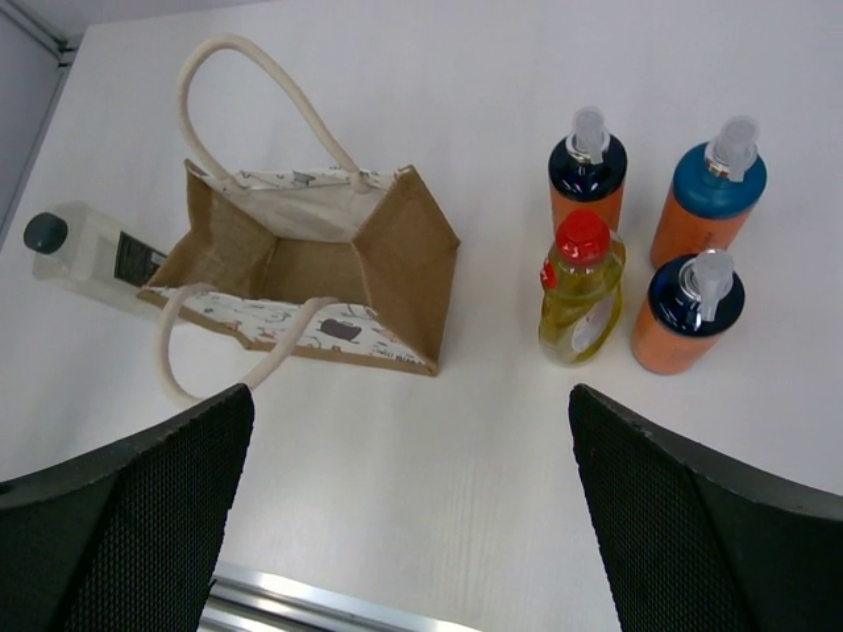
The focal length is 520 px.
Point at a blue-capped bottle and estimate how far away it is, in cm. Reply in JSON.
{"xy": [718, 183], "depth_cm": 32.5}
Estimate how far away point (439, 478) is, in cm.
46.4
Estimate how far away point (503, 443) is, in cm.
45.7
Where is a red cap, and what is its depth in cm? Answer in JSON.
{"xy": [584, 237], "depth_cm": 27.7}
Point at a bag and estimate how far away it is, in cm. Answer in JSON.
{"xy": [358, 237], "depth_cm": 37.9}
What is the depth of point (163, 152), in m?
0.686
